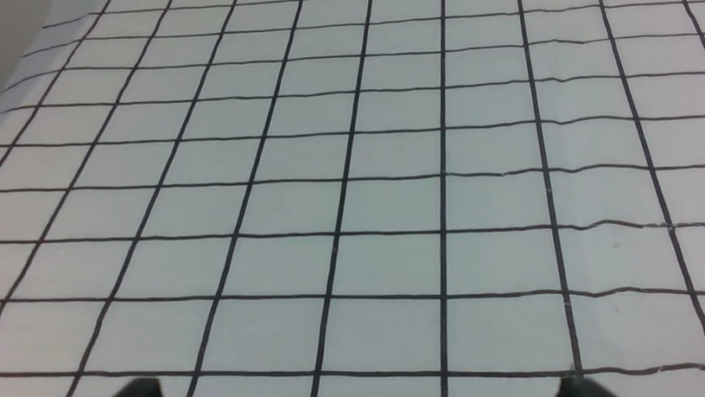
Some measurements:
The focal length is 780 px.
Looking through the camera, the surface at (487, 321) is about 30.4 cm away.
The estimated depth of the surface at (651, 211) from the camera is 34.2 cm.
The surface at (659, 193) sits 35.1 cm from the camera.
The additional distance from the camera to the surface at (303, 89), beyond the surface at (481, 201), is 9.0 cm.
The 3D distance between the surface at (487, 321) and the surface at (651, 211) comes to 9.6 cm.
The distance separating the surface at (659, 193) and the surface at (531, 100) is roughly 9.2 cm.
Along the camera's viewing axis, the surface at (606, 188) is 35.6 cm out.
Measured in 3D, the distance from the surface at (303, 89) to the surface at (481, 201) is 14.1 cm.
